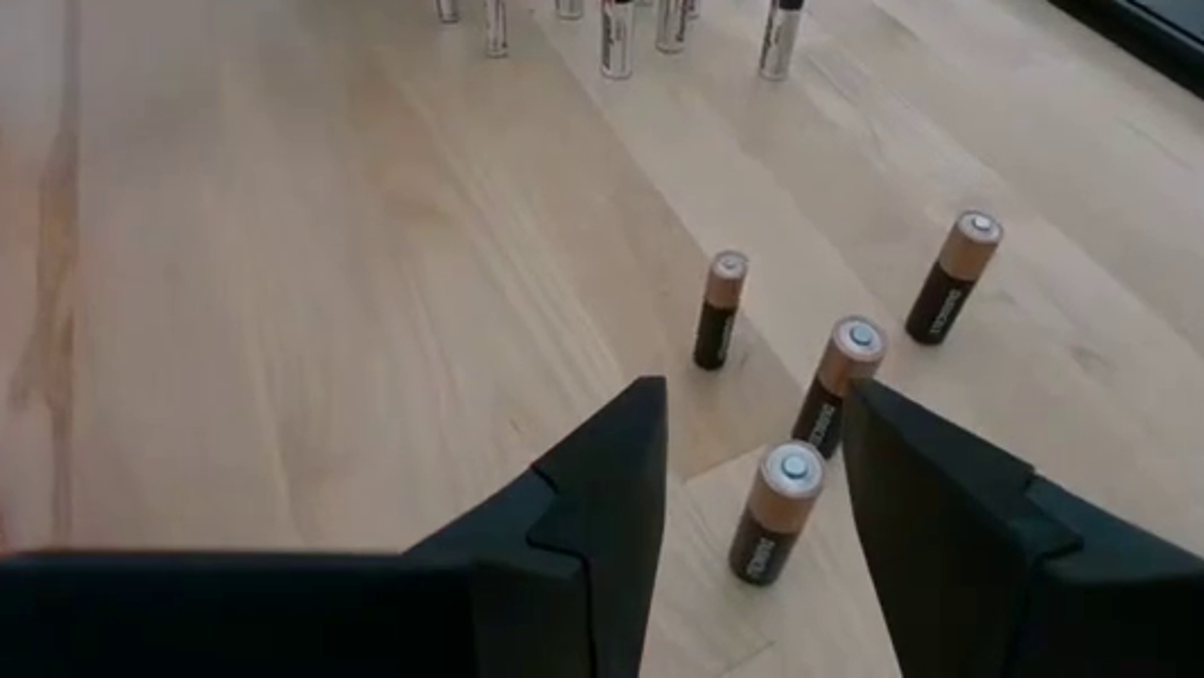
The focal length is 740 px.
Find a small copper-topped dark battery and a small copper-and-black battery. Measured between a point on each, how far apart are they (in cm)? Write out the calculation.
Small copper-topped dark battery: pixel (974, 236), depth ≈ 20.4 cm
Small copper-and-black battery: pixel (789, 477), depth ≈ 14.6 cm
Gap in the image plane ≈ 7.8 cm
Depth gap = 20.4 - 14.6 = 5.8 cm
Straight-line distance = √(gap in the image plane² + depth gap²) = √(7.8² + 5.8²) = 9.7 cm
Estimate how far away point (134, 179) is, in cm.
24.7
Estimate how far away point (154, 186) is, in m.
0.246
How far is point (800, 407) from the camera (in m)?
0.199
